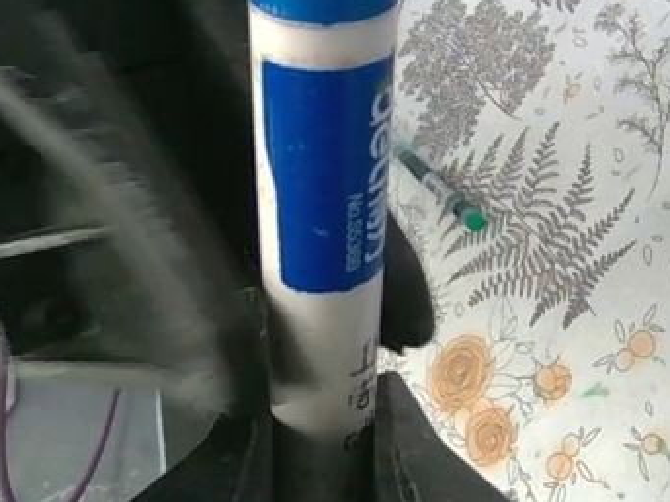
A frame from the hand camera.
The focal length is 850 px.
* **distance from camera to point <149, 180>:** 11 cm
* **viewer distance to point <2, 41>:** 13 cm
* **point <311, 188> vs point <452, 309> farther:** point <452, 309>
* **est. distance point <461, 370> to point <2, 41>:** 33 cm
